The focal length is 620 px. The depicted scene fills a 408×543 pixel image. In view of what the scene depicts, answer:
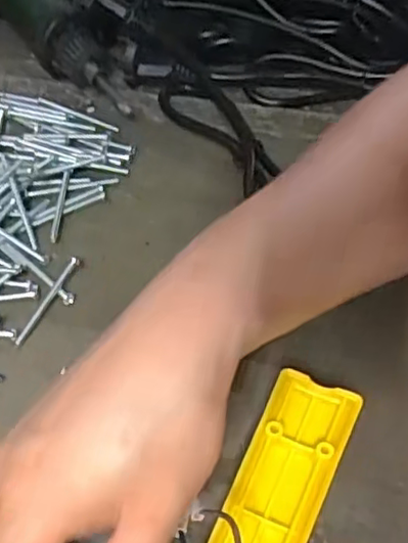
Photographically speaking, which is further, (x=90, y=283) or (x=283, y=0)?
(x=283, y=0)

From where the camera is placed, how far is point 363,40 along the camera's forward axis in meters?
0.457

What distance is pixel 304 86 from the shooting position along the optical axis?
44.6 centimetres

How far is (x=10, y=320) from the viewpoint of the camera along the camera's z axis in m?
0.317

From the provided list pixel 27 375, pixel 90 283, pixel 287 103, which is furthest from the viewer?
pixel 287 103

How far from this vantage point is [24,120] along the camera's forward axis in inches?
16.27

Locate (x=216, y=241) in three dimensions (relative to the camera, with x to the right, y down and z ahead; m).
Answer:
(0.003, -0.008, 0.210)

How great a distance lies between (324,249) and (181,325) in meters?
0.057

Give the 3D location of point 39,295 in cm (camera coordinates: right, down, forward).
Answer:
(-8.9, 1.3, 32.8)

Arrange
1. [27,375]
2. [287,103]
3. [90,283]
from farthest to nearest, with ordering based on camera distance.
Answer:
[287,103] → [90,283] → [27,375]

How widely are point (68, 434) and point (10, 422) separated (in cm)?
12.3

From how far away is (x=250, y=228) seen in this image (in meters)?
0.216

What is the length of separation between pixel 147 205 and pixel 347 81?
159 millimetres

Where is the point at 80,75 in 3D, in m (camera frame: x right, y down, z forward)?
(-0.083, -0.121, 0.427)

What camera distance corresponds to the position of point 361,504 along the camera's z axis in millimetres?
271

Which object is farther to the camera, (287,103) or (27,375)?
(287,103)

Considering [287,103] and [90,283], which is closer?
[90,283]

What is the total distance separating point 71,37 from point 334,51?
0.554 feet

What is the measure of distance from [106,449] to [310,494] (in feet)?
0.345

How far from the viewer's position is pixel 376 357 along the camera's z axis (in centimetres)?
32.3

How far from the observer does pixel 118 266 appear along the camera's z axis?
347 mm

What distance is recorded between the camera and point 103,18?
0.419 meters
